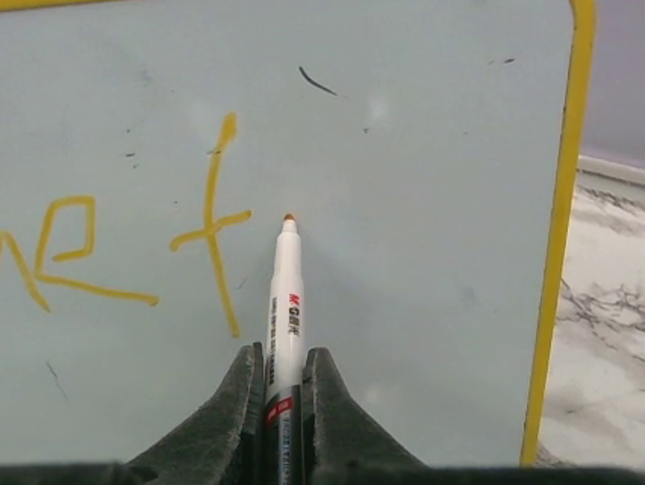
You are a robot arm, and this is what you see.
Where along the depth axis is point x=479, y=400, counting from the camera? [cm]
22.1 cm
Where along the depth axis is point x=183, y=373, counting from the camera? [cm]
22.4 cm
Where along the depth axis is point x=46, y=341, counting from the camera? [cm]
22.0 cm
Where along the depth axis is point x=174, y=347, counting from the camera? [cm]
21.9 cm
Where along the depth axis is point x=273, y=308, counting from the camera? [cm]
15.5 cm
Where along the depth axis is point x=2, y=387, counting from the camera? [cm]
23.0 cm
Less than 9 cm between the lens and point x=37, y=167? Answer yes or no.
No
